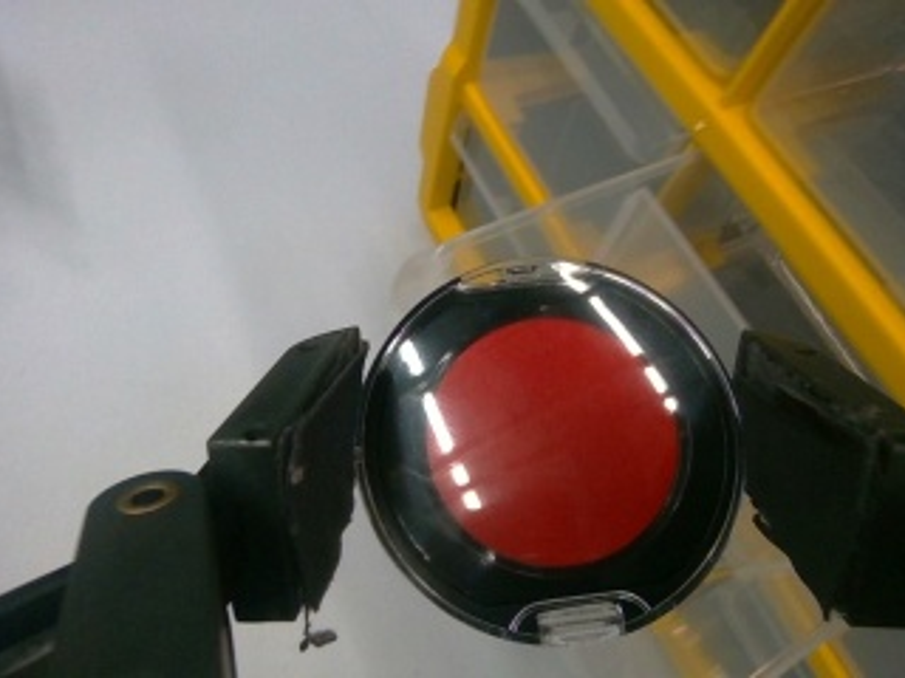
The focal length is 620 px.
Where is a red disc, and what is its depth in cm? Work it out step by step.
Location: (550, 405)
Endpoints: (428, 443), (677, 443)
Span in pixels = 677 - 428 = 249 px
Actual span ~ 3.4 cm
Distance = focal length * actual span / span in pixels = 620 * 3.4 / 249 = 8.5 cm
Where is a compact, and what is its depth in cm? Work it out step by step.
Location: (550, 473)
Endpoints: (551, 264), (551, 642)
Span in pixels = 642 - 264 = 378 px
Actual span ~ 5.1 cm
Distance = focal length * actual span / span in pixels = 620 * 5.1 / 378 = 8.4 cm
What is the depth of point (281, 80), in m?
0.43
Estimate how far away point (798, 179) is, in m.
0.16
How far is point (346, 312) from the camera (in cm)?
35.9
